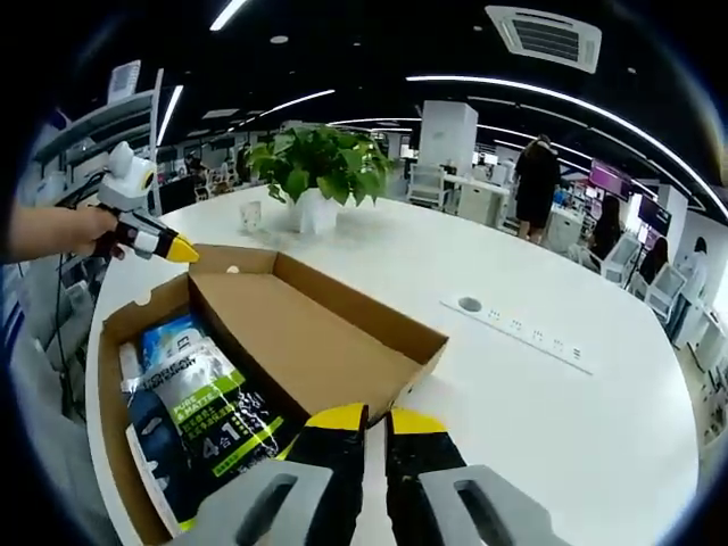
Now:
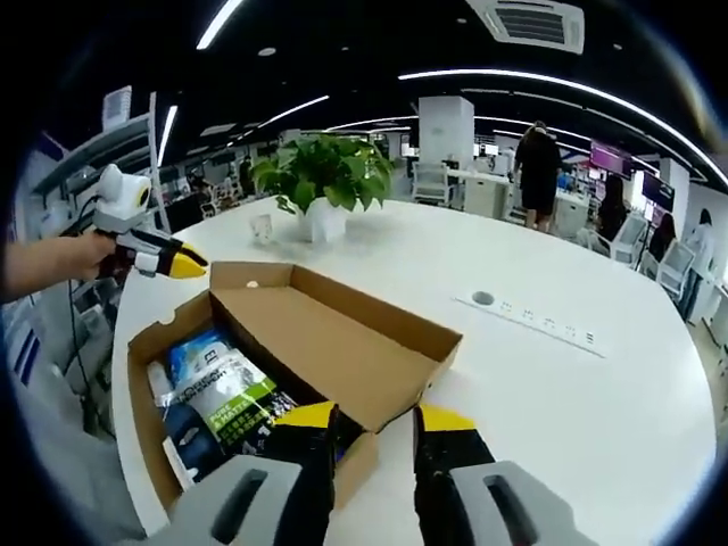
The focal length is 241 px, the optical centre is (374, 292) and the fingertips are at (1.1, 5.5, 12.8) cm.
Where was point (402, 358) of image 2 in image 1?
[383, 358]
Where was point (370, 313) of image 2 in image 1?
[354, 308]
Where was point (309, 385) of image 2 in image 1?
[275, 380]
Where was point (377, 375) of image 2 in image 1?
[353, 375]
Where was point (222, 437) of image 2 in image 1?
[184, 430]
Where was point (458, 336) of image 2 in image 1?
[444, 338]
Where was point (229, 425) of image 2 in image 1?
[192, 419]
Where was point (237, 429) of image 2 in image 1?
[200, 423]
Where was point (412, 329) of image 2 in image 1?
[396, 328]
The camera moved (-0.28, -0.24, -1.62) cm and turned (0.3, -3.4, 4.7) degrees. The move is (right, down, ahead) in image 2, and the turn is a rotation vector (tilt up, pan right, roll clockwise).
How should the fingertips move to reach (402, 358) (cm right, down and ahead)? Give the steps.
In image 1: (383, 358)
Lens distortion: small
Corrected for the turn = (383, 358) rotated by (-0.3, 3.4, -4.7) degrees = (403, 358)
Disparity in x = 403 - 402 = 1 px, too small to triangulate
Estimated depth ≈ 24.9 cm
Right of the camera ≈ 3.0 cm
Down from the camera ≈ 7.1 cm
From the fingertips = (right, down, depth) - fingertips = (3.0, 7.1, 24.9) - (1.1, 5.5, 12.8) = (1.9, 1.6, 12.1) cm
If I closed now, would that point be between the fingertips? no
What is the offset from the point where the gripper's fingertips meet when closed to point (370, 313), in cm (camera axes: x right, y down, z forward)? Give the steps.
In image 1: (354, 308)
Lens distortion: small
Corrected for the turn = (354, 308) rotated by (-0.3, 3.4, -4.7) degrees = (370, 310)
Disparity in y = 310 - 313 = -3 px, too small to triangulate
Estimated depth ≈ 30.7 cm
Right of the camera = (x - centre x) × depth / focal length = (370 - 374) × 30.7 / 241 = -0.5 cm
Down from the camera = (y - centre y) × depth / focal length = (313 - 292) × 30.7 / 241 = 2.7 cm
From the fingertips = (right, down, depth) - fingertips = (-0.5, 2.7, 30.7) - (1.1, 5.5, 12.8) = (-1.6, -2.8, 17.9) cm
If I closed now, would that point be between the fingertips? no
